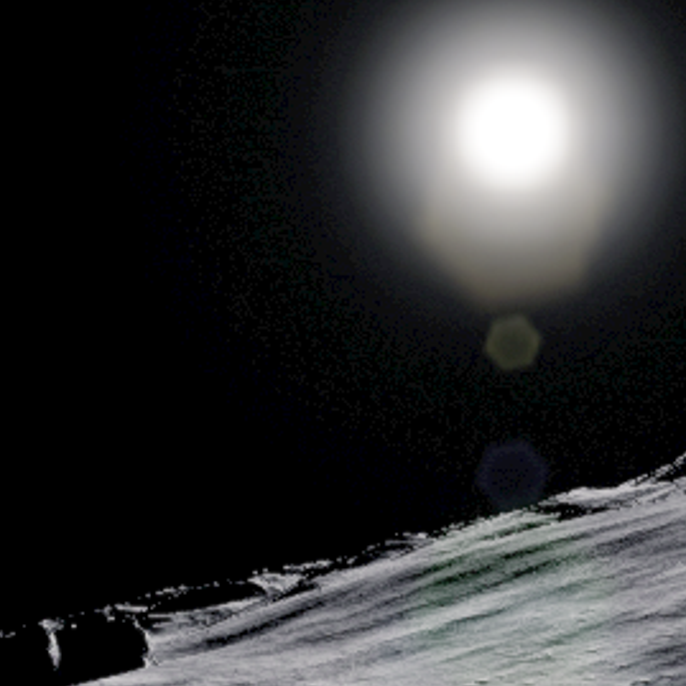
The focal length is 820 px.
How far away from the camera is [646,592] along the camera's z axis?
2024 inches

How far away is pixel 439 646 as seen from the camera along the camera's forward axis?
57.7 metres

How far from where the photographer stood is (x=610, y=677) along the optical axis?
3343 cm

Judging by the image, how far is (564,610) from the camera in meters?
55.7

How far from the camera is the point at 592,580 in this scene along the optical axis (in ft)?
218

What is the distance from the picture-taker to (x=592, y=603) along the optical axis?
5492 centimetres

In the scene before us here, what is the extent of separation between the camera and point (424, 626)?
239ft

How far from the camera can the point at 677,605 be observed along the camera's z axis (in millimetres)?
43923

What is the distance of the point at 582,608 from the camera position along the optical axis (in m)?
54.3
